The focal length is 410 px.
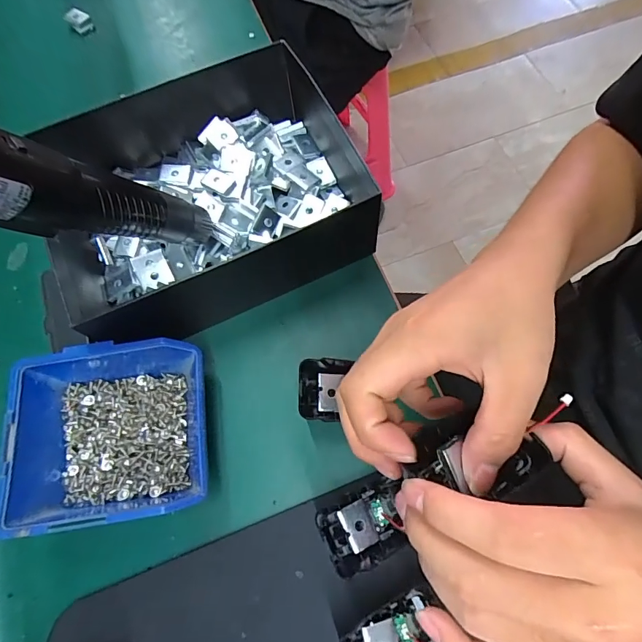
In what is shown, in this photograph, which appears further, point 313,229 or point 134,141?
point 134,141

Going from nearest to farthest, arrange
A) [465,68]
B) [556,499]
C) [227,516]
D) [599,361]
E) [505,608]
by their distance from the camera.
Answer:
[505,608] < [556,499] < [227,516] < [599,361] < [465,68]

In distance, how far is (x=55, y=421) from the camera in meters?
0.310

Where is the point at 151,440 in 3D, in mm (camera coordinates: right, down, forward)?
(-126, 88, 314)

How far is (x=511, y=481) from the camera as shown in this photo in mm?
207

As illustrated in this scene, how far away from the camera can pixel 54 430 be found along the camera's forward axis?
30.9cm

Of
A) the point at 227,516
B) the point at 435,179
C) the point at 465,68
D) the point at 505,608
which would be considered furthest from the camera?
the point at 465,68

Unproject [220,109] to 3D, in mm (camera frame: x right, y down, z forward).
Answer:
(-92, -194, 377)

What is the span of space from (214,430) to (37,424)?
0.121 m

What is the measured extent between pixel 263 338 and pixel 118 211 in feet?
0.496

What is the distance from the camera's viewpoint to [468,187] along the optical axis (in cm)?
125.4

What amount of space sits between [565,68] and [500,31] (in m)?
0.421

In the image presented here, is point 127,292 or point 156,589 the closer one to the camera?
point 156,589

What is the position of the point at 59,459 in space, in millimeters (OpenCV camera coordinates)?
(-189, 100, 307)

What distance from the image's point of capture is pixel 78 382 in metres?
0.321

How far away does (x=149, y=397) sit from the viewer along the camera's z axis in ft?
1.064

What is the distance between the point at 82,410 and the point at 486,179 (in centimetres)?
127.6

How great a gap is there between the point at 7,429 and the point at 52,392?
4.0 cm

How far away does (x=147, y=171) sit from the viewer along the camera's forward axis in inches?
15.04

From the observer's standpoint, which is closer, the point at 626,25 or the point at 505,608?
the point at 505,608

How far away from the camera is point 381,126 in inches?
40.25

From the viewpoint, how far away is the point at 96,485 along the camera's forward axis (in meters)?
0.303

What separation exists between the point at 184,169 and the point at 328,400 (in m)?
0.246
